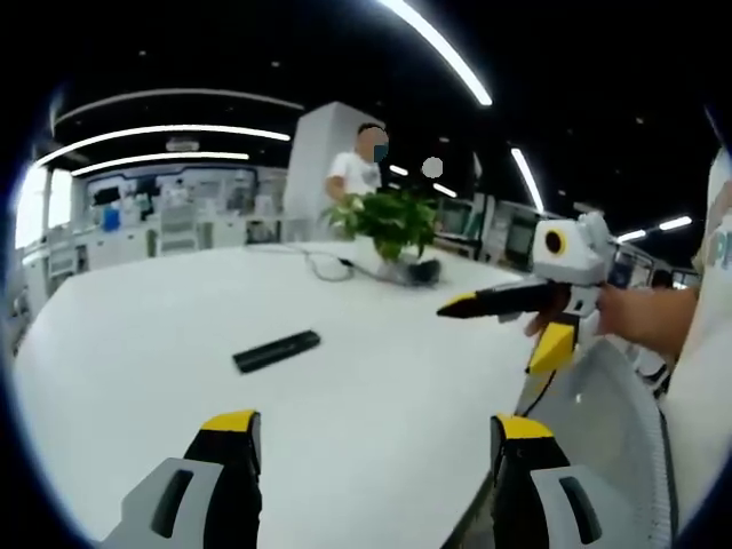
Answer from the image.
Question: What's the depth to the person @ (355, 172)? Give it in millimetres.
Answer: That's 1498 mm.

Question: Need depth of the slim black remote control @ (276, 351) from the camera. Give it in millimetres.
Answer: The slim black remote control @ (276, 351) sits about 334 mm away.

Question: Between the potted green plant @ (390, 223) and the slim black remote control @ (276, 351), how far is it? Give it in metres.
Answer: approx 0.517 m

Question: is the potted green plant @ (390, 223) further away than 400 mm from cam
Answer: yes

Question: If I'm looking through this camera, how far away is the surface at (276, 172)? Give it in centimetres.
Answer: Maybe 354.7 cm.

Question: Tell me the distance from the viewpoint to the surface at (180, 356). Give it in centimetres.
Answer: Roughly 27.8 cm.

